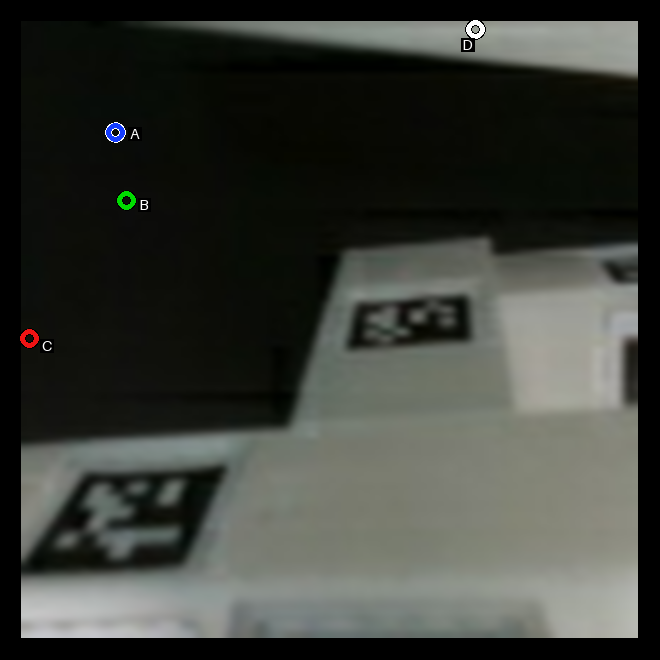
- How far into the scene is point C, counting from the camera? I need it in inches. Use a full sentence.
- Point C is at a depth of 7.9 inches.
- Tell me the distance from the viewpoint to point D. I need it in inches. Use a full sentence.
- Along the camera's viewing axis, point D is 6.0 inches out.
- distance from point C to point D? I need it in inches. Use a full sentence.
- Point D lies at a distance from point C of about 4.2 inches.
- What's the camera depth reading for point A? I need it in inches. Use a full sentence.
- Relative to the camera, point A sits at a depth of 7.6 inches.
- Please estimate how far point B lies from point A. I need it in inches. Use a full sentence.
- The real-world distance between point B and point A is approximately 0.3 inches.
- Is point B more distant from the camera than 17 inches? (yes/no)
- No
